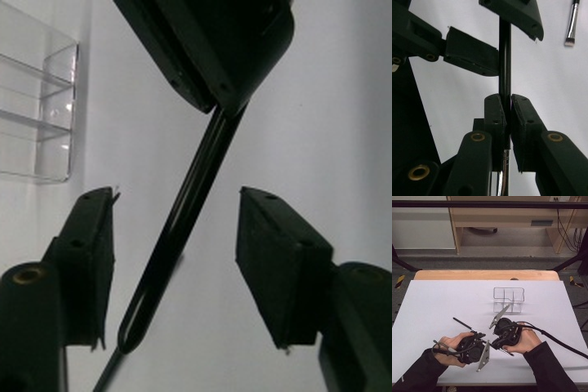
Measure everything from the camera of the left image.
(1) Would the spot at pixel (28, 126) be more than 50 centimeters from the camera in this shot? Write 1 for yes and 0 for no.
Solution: 0
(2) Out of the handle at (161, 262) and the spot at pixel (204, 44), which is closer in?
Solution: spot at pixel (204, 44)
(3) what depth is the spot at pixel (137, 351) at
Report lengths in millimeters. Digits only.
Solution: 229
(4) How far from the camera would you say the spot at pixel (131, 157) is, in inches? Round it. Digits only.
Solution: 10
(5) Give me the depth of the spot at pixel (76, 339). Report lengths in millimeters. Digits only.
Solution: 72
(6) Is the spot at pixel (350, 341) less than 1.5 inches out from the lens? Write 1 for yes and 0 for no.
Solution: 0
